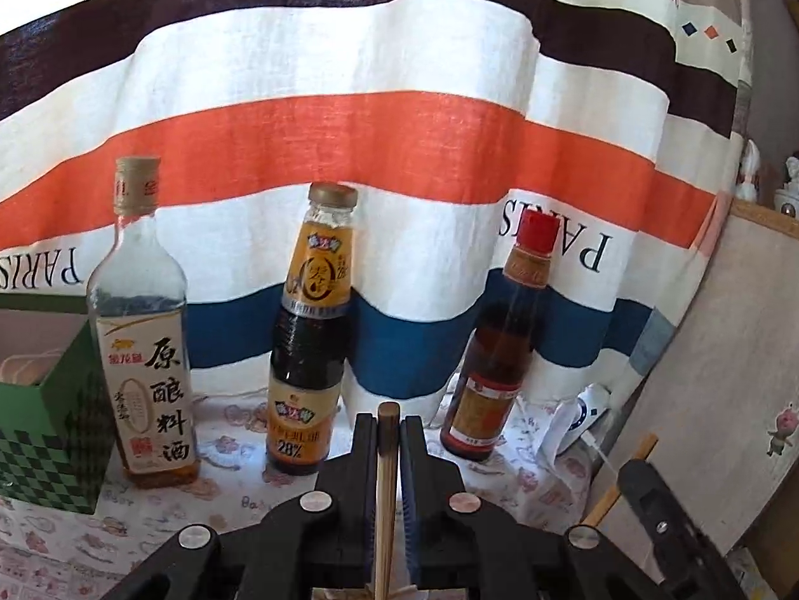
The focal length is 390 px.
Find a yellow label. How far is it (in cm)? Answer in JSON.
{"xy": [305, 420], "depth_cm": 30.1}
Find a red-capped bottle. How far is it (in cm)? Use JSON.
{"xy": [503, 346], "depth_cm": 34.9}
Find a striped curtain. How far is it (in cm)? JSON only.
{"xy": [322, 92], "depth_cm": 22.6}
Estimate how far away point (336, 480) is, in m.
0.09
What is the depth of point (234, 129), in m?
0.22
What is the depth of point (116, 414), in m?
0.23
